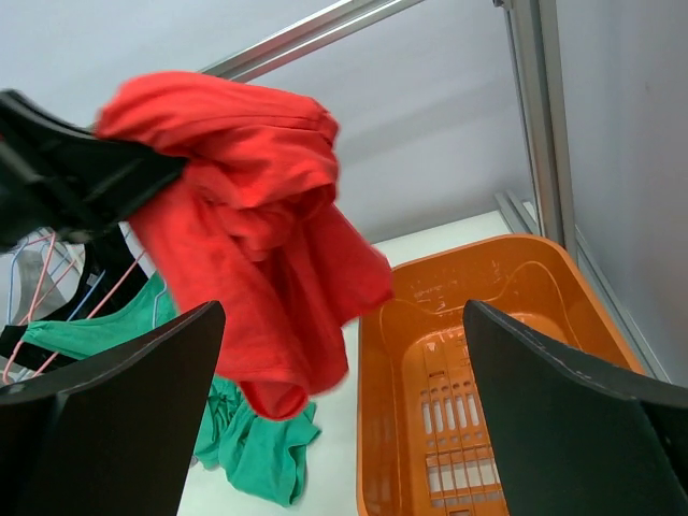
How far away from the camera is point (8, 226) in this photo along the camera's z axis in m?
0.268

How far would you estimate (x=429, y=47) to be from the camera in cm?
75.0

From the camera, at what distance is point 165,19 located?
745 millimetres

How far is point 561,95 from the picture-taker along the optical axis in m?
0.454

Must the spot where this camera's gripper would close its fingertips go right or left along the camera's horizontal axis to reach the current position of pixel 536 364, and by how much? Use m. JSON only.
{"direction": "right", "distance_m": 0.045}

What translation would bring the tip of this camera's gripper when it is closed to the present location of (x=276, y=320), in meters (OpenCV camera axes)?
(-0.050, 0.025, 0.163)

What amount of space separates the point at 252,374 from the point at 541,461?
23.8cm

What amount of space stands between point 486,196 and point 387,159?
23.5 cm

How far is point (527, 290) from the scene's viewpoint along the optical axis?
0.612m

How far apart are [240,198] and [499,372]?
22.3 centimetres

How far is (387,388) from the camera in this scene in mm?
562

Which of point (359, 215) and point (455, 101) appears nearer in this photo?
point (455, 101)

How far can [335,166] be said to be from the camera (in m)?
0.301

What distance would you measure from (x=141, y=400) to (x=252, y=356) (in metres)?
0.213

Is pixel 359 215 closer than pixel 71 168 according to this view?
No

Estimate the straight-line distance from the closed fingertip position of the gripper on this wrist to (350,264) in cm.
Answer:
22.0

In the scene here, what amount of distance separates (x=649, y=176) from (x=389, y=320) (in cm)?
37.0

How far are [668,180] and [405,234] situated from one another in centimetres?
59.1

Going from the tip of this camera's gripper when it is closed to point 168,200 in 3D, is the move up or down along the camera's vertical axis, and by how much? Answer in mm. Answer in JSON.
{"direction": "up", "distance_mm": 64}

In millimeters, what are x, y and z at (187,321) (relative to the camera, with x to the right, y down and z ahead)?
(-46, 17, 122)

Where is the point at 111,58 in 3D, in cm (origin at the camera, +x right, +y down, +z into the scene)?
(-45.0, -39.3, 79.7)

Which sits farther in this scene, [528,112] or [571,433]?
[528,112]

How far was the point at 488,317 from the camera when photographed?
0.128 metres

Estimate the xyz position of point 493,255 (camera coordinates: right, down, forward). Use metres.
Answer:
(0.212, -0.012, 0.597)

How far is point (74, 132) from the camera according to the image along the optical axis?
280 mm

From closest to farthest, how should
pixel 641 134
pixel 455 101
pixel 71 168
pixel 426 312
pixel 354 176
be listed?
1. pixel 71 168
2. pixel 641 134
3. pixel 426 312
4. pixel 455 101
5. pixel 354 176

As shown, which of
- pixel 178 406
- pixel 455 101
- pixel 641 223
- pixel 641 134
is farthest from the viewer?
pixel 455 101
